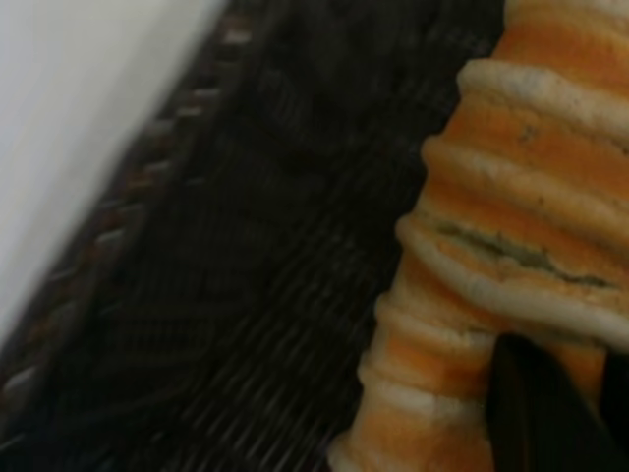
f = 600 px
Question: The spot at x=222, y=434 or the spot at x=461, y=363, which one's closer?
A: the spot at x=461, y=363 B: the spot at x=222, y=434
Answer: A

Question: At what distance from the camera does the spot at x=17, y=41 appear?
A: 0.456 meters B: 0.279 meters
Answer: B

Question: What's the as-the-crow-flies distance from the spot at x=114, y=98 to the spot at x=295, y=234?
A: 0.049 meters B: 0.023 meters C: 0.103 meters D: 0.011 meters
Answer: C

